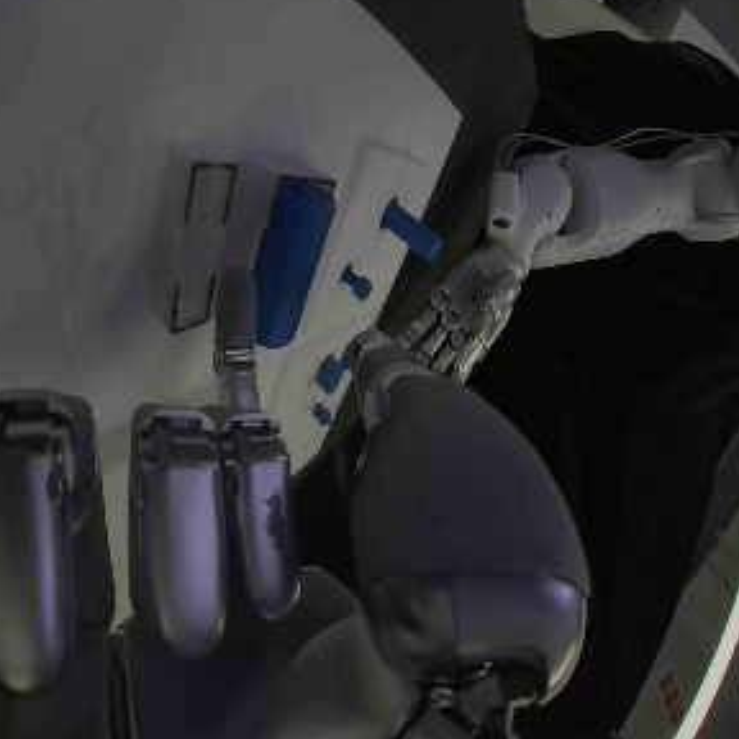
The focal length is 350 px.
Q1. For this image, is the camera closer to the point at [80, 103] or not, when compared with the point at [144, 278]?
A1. Yes

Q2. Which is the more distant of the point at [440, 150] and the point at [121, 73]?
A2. The point at [440, 150]

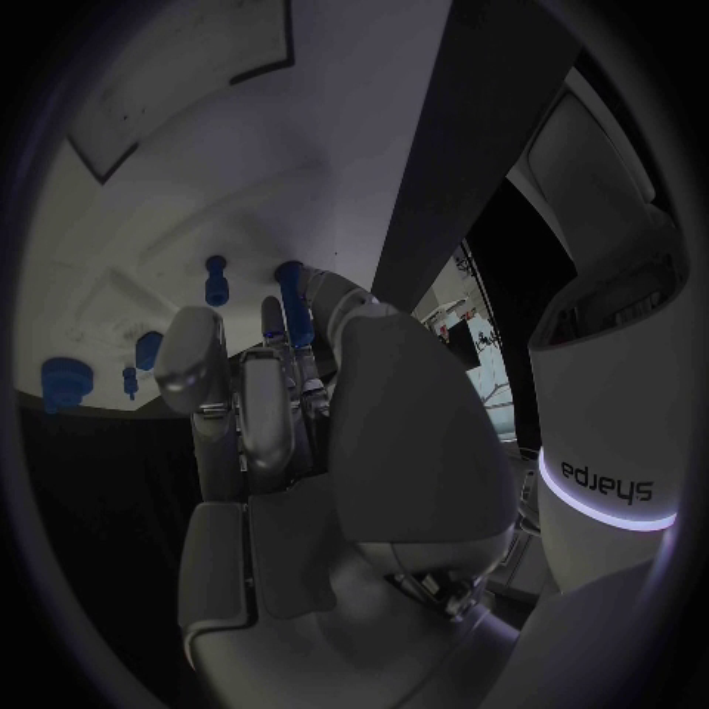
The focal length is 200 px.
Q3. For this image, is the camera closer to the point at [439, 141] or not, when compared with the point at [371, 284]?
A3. Yes

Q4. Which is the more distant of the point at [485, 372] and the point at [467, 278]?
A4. The point at [485, 372]

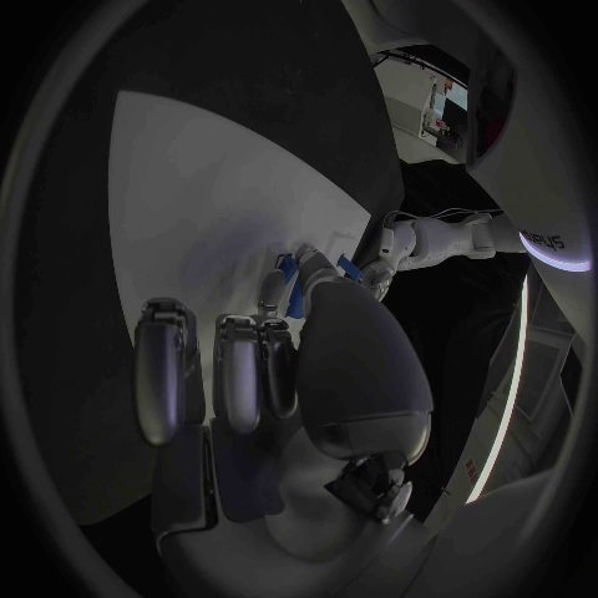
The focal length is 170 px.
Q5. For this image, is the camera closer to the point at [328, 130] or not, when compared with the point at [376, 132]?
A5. Yes

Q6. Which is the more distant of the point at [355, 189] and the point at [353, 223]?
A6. The point at [353, 223]

